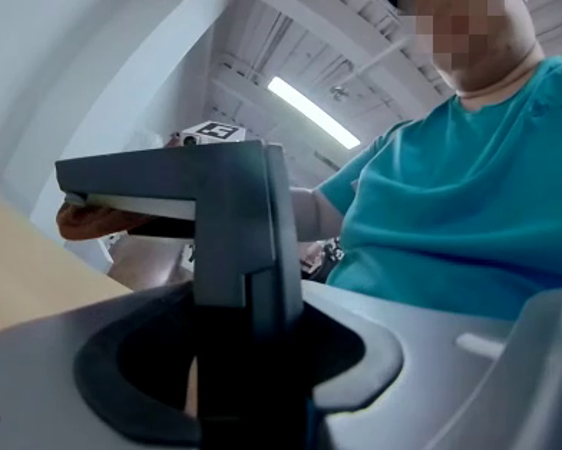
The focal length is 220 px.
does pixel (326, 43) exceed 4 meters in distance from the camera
Nope.
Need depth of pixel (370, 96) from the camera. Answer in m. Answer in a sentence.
The camera is separated from pixel (370, 96) by 2.16 meters.
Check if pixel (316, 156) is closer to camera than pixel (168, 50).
Nope.
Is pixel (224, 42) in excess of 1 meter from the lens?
Yep.
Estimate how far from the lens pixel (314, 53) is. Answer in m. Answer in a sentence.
The camera sees pixel (314, 53) at a depth of 1.86 meters.
